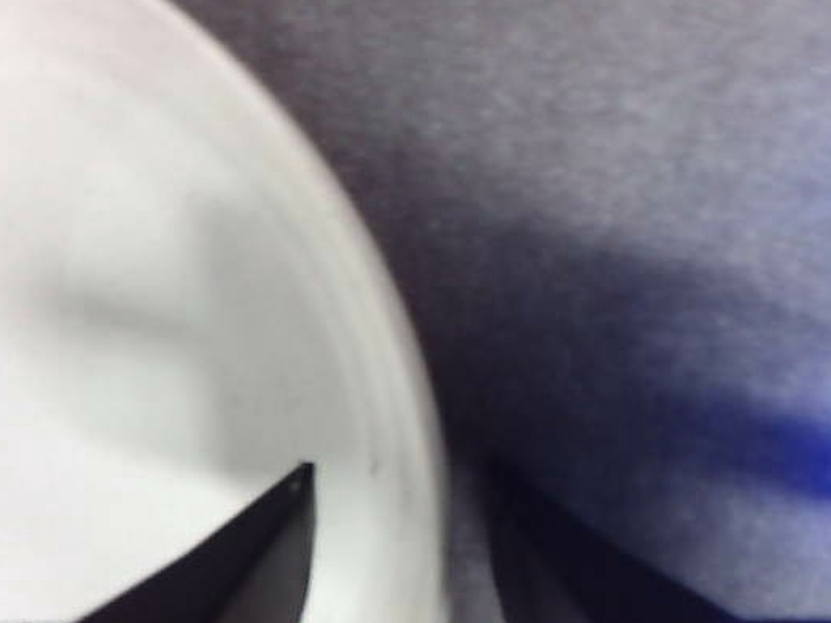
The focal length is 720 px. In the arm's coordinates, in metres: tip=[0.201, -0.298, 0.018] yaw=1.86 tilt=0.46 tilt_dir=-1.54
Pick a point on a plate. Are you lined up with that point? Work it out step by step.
Plate: pixel (89, 321)
Going straight down, the gripper lands at: (409, 477)
Gap right in the picture ≈ -0.070 m
Gap up in the picture ≈ 0.025 m
Picture right, in the arm's axes = (cos(yaw), sin(yaw)) = (cos(1.86), sin(1.86)) = (-0.285, 0.958)
Picture up, in the arm's axes = (-sin(yaw), cos(yaw)) = (-0.958, -0.285)
Move = gap right × picture right + gap up × picture up = -0.070 × (-0.285, 0.958) + 0.025 × (-0.958, -0.285) = (-0.004, -0.074) m
Goal = tip + move = (0.201, -0.298) + (-0.004, -0.074) = (0.197, -0.372) m
Distance to move = √((-0.004)² + (-0.074)²) = 0.074 m
Lined up (within 0.02 m)? 0.074 ≥ 0.02, so no
